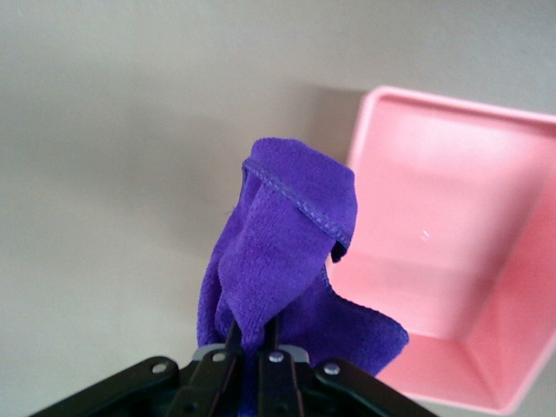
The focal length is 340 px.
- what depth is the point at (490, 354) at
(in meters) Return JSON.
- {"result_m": 0.418}
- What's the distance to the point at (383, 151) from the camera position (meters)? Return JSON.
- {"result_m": 0.372}
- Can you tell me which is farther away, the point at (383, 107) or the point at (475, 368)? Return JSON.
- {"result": "point at (475, 368)"}
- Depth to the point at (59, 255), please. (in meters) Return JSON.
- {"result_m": 0.474}
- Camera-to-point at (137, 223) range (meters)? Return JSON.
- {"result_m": 0.440}
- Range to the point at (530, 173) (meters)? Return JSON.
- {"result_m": 0.368}
